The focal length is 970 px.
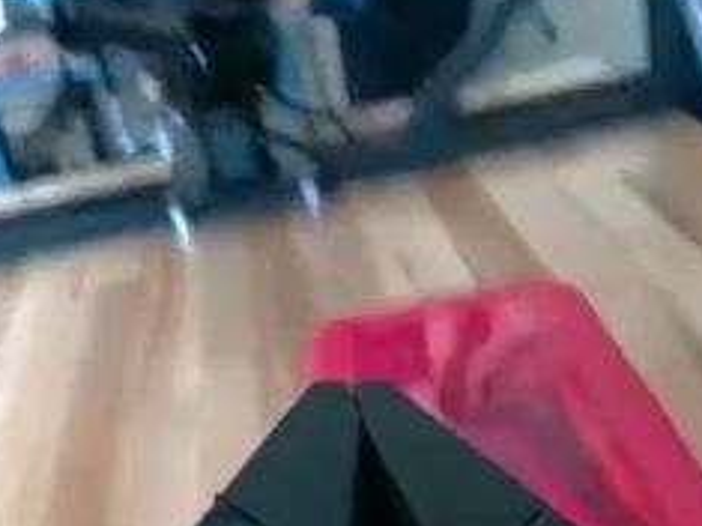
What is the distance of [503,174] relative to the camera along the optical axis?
785mm

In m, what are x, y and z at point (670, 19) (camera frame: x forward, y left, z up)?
(0.800, -0.255, 0.196)

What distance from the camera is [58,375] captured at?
608mm

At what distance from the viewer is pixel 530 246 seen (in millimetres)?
659

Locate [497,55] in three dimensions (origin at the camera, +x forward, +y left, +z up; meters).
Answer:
(0.791, -0.115, 0.167)

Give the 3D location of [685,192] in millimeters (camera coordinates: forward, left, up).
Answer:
(696, -232, 49)

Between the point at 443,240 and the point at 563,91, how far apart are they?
0.864 feet

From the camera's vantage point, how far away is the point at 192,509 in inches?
18.41

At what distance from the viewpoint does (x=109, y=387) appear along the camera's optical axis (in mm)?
586

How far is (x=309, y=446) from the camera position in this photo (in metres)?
0.087

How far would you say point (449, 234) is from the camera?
0.701m

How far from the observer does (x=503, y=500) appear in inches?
3.02

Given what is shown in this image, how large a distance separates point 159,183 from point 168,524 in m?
0.448

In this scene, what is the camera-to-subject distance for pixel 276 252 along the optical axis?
725mm
